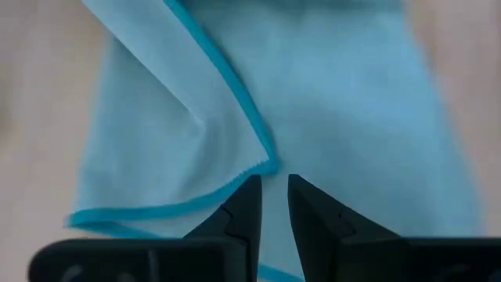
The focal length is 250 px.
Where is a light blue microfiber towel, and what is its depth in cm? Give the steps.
Location: (322, 56)
Endpoints: (89, 140), (455, 140)
Size in pixels = 455 - 89 = 366 px
Real size ≈ 20.9 cm
Distance = focal length * real size / size in pixels = 250 * 20.9 / 366 = 14.3 cm
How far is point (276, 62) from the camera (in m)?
0.148
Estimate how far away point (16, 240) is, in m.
0.126
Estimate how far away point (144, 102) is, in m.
0.142
